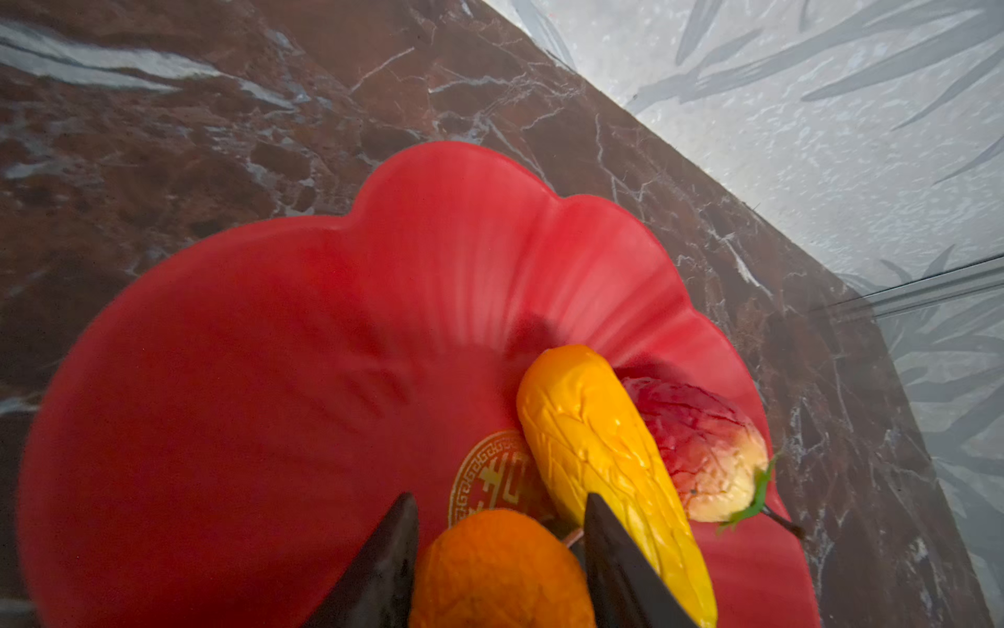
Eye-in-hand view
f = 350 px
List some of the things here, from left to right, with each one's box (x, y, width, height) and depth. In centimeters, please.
1. red plate: [18, 142, 801, 486], 7.9 cm
2. yellow corn cob: [517, 345, 200, 283], 13.1 cm
3. red strawberry: [622, 378, 181, 159], 13.7 cm

